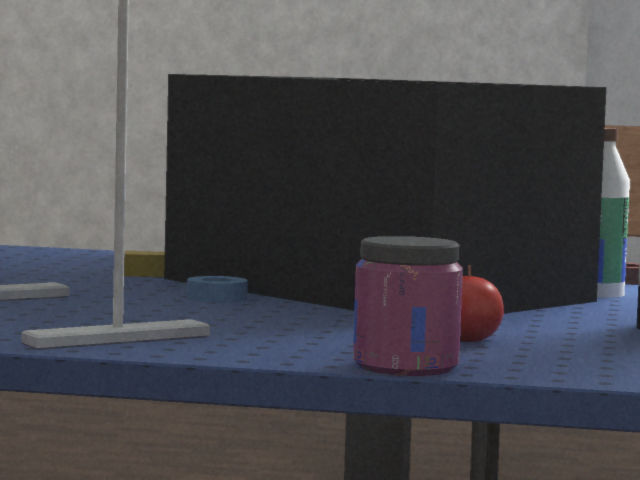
Q1. I want to know how far the point at x=377, y=227 is from the camera.
A1. ~1.6 meters

Q2. Estimate depth: the jar located at x=408, y=306.
A2. ~1.3 meters

Q3. Measure the straight-line distance from the point at x=290, y=210 to the jar located at x=408, y=306.
A3. ~0.4 meters

Q4. distance from the point at x=76, y=39 to the point at x=366, y=340?
A4. ~4.0 meters

Q5. What's the depth of the point at x=366, y=340 in this frame?
A5. ~1.3 meters

Q6. How far is it from the point at x=602, y=92 over to the point at x=342, y=319?
A6. ~0.4 meters

Q7. The point at x=76, y=39 — depth?
A7. ~5.1 meters

